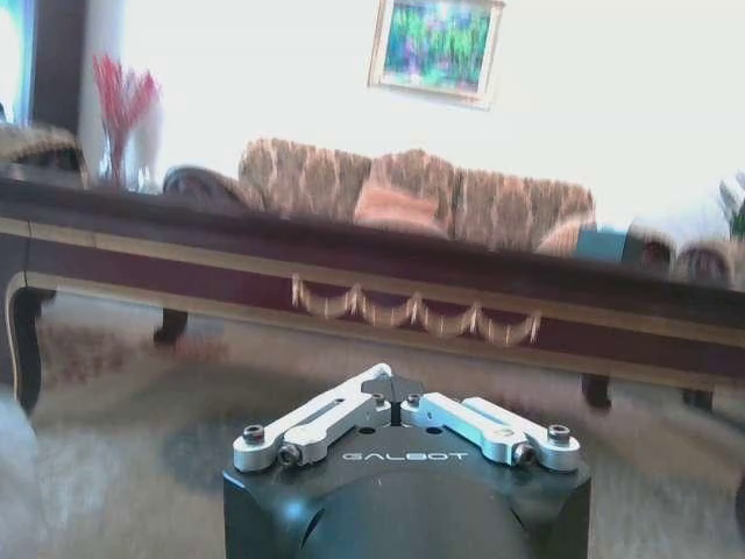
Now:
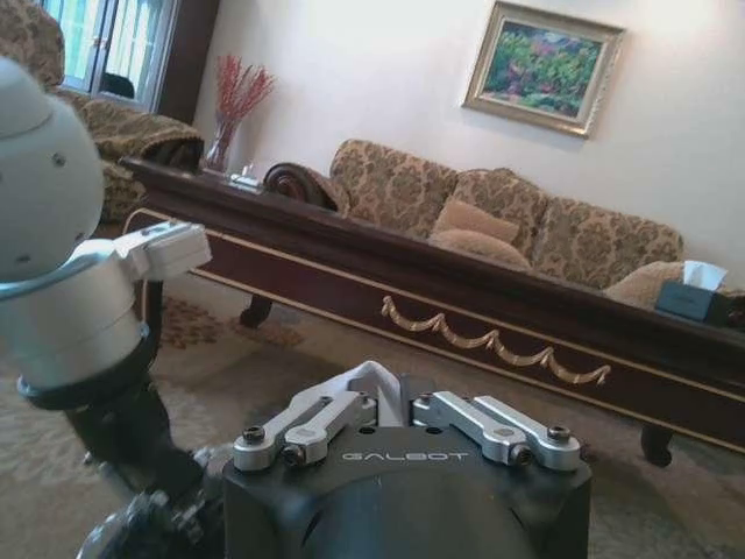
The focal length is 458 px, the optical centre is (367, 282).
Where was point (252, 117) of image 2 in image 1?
[144, 125]
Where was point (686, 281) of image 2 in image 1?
[599, 230]
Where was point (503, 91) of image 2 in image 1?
[403, 71]
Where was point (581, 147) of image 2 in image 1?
[484, 119]
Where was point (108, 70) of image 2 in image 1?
out of view
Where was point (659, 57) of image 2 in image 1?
[544, 26]
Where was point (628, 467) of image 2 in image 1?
[573, 422]
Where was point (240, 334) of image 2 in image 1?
[154, 357]
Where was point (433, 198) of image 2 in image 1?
[349, 188]
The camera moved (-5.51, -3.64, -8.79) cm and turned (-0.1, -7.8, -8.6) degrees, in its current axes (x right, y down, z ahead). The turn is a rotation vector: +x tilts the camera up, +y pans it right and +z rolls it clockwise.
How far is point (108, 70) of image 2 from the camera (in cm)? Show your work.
In image 1: out of view, so can't triangulate
Depth by eye ≈ 292.2 cm
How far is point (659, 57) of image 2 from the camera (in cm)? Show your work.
In image 1: (544, 26)
Lens distortion: small
With the camera's turn undone = (544, 26) rotated by (0.1, 7.8, 8.6) degrees = (660, 43)
Disparity in y = 43 − 57 = -14 px
Pixels from centre = 43 − 282 = -239 px
Depth = (focal length × move down − pixels from centre × move ahead) ÷ disparity = (458 × (-3.64) − (-239) × (-8.79)) ÷ (-14) = (-1667.12 − 2100.81) ÷ (-14) = -3767.93 ÷ (-14) = 269.1 cm
